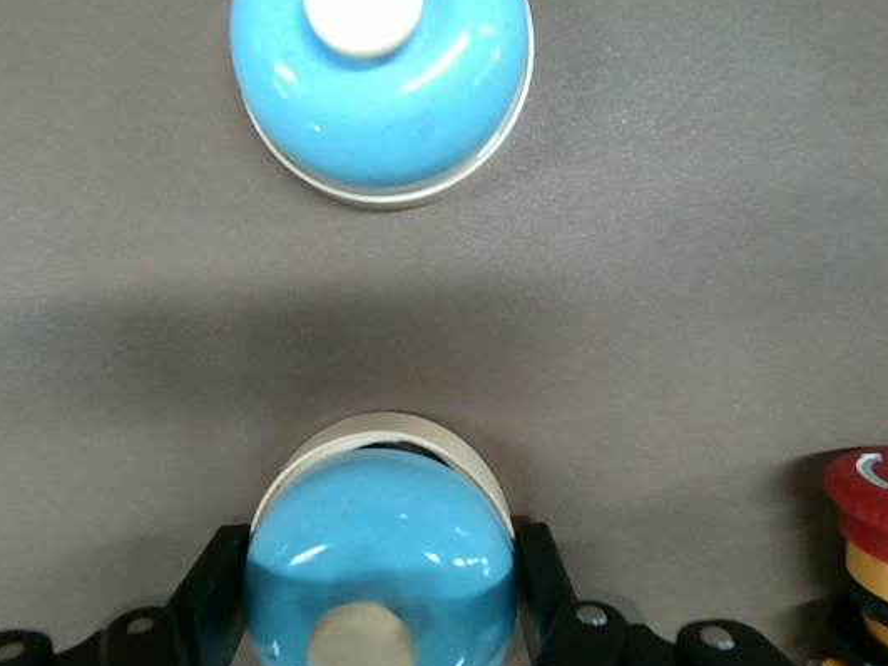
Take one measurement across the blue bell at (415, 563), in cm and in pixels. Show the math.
Actual size ~ 5.4 cm
Edge pixels: (246, 563), (514, 563)
Size in the image = 514 - 246 = 268 px
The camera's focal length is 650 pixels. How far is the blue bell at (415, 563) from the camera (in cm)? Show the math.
Distance = focal length * actual size / size in the image = 650 * 5.4 / 268 = 13.1 cm
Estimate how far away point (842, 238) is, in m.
0.146
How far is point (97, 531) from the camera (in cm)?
15.8
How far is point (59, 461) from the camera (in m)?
0.157
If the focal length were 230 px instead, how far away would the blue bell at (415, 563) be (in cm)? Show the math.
Distance = focal length * actual size / size in the image = 230 * 5.4 / 268 = 4.6 cm
